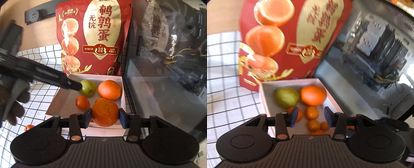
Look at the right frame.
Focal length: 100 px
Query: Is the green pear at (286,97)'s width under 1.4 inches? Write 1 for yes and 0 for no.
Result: 0
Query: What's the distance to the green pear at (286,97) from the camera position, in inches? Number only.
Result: 9.6
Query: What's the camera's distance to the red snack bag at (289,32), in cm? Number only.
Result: 17.9
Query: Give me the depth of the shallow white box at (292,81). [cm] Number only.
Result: 27.1
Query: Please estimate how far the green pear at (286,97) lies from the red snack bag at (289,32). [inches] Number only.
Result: 6.2
